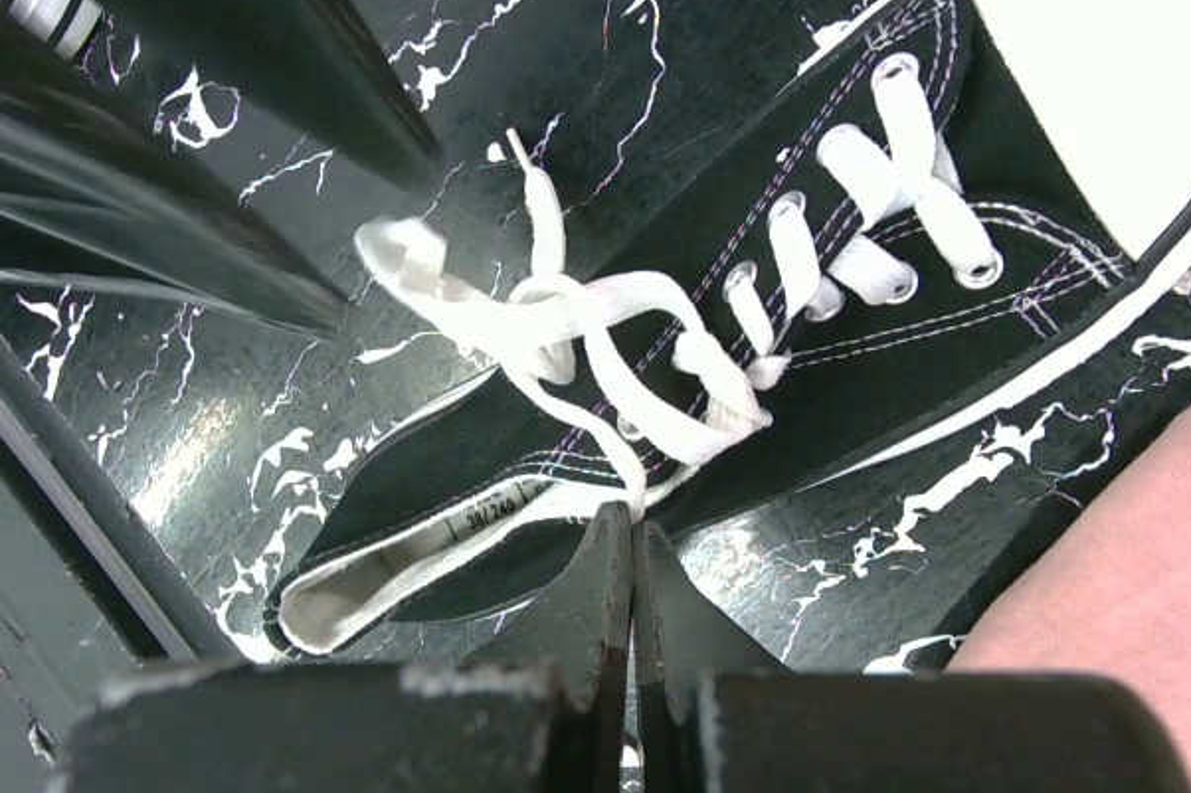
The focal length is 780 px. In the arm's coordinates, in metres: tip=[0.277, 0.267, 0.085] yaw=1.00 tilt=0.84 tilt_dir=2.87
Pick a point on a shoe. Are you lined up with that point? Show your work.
Shoe: pixel (1021, 147)
Where the gripper would land, going straight down: (684, 505)
Gap right in the picture ≈ 0.071 m
Gap up in the picture ≈ 0.075 m
Picture right, in the arm's axes = (cos(yaw), sin(yaw)) = (cos(1.00), sin(1.00)) = (0.540, 0.841)
Picture up, in the arm's axes = (-sin(yaw), cos(yaw)) = (-0.841, 0.540)
Move = gap right * picture right + gap up * picture up = 0.071 * (0.540, 0.841) + 0.075 * (-0.841, 0.540) = (-0.025, 0.100) m
Target = tip + move = (0.277, 0.267) + (-0.025, 0.100) = (0.252, 0.367) m
Length of the move = sqrt((-0.025)^2 + 0.100^2) = 0.103 m
Lined up (within 0.02 m)? 0.103 >= 0.02, so no
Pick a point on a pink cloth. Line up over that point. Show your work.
Pink cloth: pixel (1144, 598)
Where the gripper would land, going straight down: (684, 505)
Gap right in the picture ≈ 0.101 m
Gap up in the picture ≈ -0.018 m
Picture right, in the arm's axes = (cos(yaw), sin(yaw)) = (cos(1.00), sin(1.00)) = (0.540, 0.841)
Picture up, in the arm's axes = (-sin(yaw), cos(yaw)) = (-0.841, 0.540)
Move = gap right * picture right + gap up * picture up = 0.101 * (0.540, 0.841) + (-0.018) * (-0.841, 0.540) = (0.070, 0.075) m
Target = tip + move = (0.277, 0.267) + (0.070, 0.075) = (0.347, 0.342) m
Length of the move = sqrt(0.070^2 + 0.075^2) = 0.103 m
Lined up already (within 0.02 m)? 0.103 >= 0.02, so no
